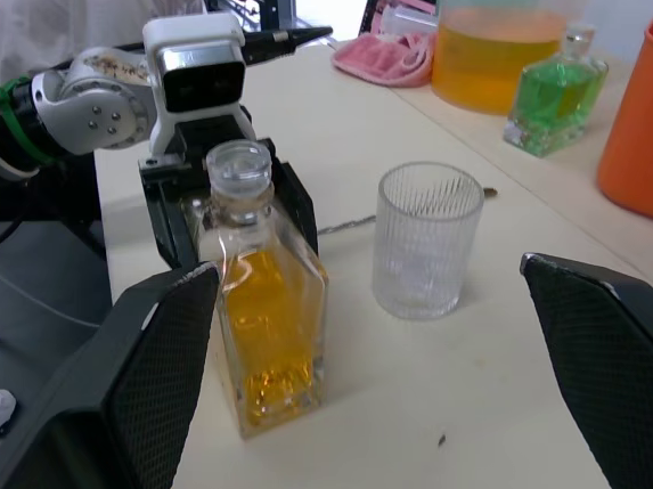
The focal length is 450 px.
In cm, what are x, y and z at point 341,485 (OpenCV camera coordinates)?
(0.8, 12.9, 23.9)

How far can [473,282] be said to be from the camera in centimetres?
35.2

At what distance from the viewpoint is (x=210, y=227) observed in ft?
0.70

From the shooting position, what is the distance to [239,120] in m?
0.26

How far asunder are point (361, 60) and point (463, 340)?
0.51 m

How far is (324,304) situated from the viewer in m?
0.22

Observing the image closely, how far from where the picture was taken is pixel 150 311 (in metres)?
0.07

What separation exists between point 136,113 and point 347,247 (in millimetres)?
189

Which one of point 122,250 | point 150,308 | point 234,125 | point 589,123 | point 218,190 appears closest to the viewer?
point 150,308

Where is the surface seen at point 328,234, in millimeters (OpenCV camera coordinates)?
(2, -9, 392)

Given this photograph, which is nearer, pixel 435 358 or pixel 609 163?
pixel 435 358

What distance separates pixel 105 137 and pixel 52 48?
2.514ft

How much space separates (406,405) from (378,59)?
21.03 inches

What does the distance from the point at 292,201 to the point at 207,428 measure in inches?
5.58

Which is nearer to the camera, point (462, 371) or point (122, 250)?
point (462, 371)

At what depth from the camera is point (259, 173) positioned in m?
0.19

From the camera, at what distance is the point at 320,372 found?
0.837 feet

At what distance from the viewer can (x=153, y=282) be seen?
0.08 metres

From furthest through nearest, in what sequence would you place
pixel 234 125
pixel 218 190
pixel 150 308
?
pixel 234 125 → pixel 218 190 → pixel 150 308

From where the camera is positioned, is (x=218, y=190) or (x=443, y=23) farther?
(x=443, y=23)

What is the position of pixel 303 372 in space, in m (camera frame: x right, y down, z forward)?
(-0.012, 0.070, 0.247)

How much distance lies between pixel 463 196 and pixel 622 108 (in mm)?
210

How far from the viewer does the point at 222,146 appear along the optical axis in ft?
0.63
